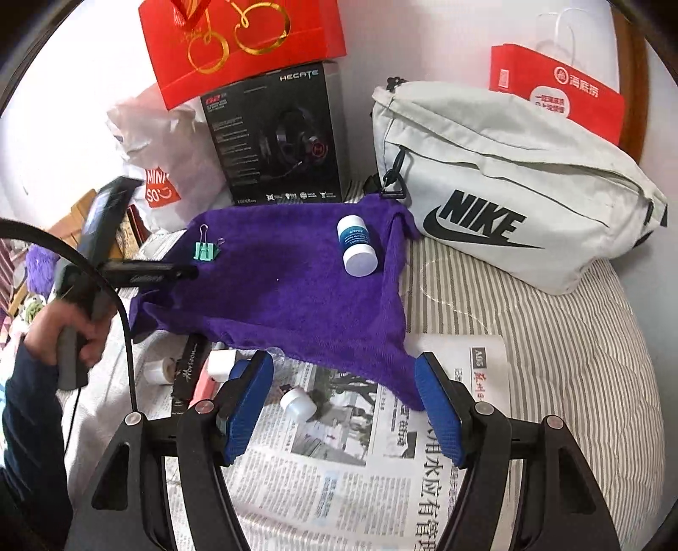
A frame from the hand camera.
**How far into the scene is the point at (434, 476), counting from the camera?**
About 5.9 inches from the camera.

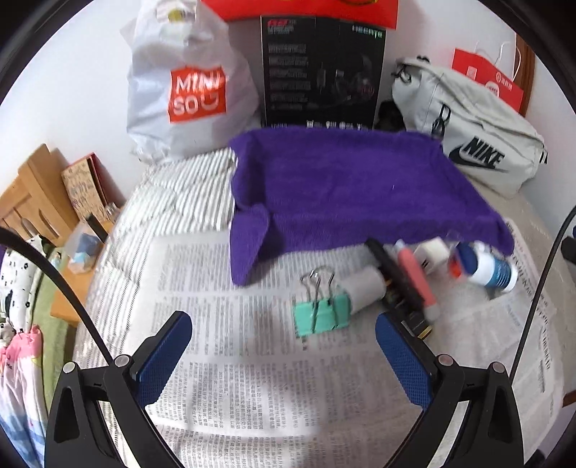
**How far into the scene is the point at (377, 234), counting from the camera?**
About 7.8 inches from the camera.

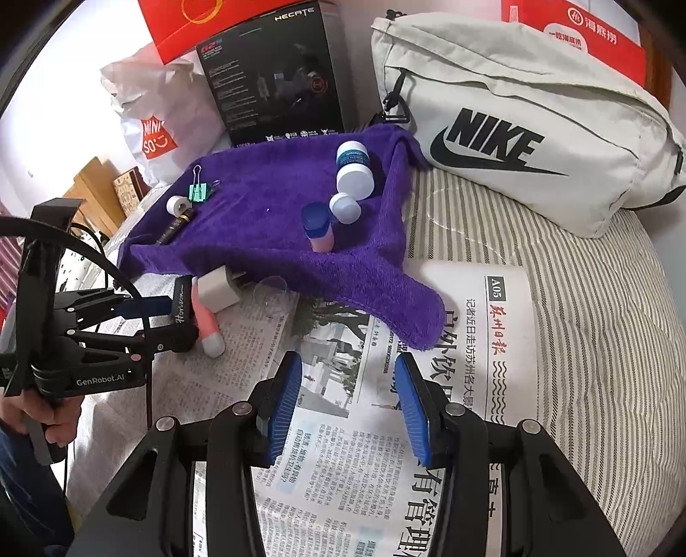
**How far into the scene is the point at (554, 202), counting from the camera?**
About 7.3 inches from the camera.

